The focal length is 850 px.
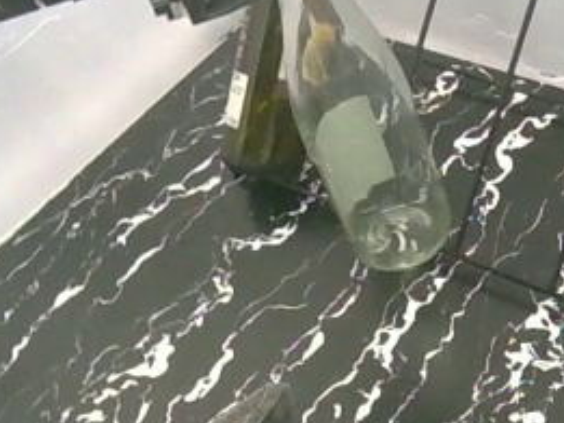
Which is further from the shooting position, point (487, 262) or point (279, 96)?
point (279, 96)

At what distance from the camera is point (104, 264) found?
0.789 metres

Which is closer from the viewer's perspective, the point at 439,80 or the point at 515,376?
the point at 515,376

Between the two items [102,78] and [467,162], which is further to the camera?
[102,78]

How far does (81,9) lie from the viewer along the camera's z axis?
0.898 meters

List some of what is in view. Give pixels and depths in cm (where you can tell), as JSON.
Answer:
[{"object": "olive-green bottle", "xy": [271, 93]}, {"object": "marbled black table", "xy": [178, 415], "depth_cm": 65.3}]

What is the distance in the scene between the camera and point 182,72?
96.4cm

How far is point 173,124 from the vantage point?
0.899 metres

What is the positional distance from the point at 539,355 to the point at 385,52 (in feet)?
0.783

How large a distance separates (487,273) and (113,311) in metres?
0.317

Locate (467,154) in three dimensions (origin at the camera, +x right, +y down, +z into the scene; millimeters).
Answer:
(166, -51, 748)

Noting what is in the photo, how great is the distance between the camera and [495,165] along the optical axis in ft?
2.394

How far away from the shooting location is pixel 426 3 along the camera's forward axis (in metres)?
0.837

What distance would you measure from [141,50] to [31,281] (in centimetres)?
29.6

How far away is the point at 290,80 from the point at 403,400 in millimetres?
236

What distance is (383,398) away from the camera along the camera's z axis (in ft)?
1.988

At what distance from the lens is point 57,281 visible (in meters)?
0.791

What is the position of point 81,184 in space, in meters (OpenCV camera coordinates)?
(-0.190, -0.024, 0.876)
